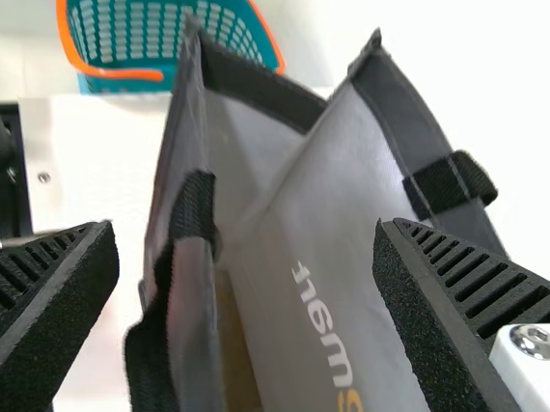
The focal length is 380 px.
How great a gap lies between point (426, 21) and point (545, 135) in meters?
0.259

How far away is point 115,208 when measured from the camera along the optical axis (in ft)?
1.770

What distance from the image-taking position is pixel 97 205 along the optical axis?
0.533 m

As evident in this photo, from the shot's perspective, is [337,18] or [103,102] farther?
[337,18]

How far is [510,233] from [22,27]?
3.071ft

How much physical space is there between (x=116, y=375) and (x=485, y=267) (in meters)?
0.467

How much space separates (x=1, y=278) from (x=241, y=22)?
83.2 cm

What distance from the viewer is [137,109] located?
2.055 feet

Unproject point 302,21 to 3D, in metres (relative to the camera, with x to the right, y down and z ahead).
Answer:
(0.065, -0.432, 0.883)

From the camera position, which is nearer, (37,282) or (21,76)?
(37,282)

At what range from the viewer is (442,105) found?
605mm

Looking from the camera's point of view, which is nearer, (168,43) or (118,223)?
(118,223)

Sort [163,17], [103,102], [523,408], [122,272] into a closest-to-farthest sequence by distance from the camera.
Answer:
1. [523,408]
2. [122,272]
3. [103,102]
4. [163,17]

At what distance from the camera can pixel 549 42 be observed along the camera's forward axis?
1.517ft

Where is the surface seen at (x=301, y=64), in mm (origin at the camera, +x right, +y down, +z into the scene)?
(64, -343, 916)

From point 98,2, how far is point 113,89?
0.665 feet

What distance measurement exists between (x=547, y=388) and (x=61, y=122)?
0.646m

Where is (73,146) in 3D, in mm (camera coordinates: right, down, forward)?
(-298, -89, 557)

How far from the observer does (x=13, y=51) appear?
0.719 meters

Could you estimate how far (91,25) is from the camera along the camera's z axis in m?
0.695

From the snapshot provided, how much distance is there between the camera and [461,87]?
1.873ft

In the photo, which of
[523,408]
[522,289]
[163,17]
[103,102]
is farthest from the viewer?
[163,17]

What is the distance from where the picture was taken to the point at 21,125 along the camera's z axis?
21.26 inches
